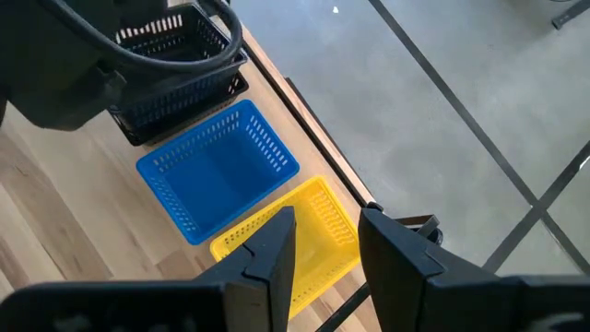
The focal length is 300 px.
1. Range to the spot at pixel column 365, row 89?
~144.0 cm.
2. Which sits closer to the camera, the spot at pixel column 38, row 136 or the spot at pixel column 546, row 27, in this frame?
The spot at pixel column 38, row 136.
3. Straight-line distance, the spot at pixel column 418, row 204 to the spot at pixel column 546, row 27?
~171.6 cm.
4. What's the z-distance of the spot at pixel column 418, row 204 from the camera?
~135.8 cm.
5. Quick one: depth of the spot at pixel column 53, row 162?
~37.8 cm.
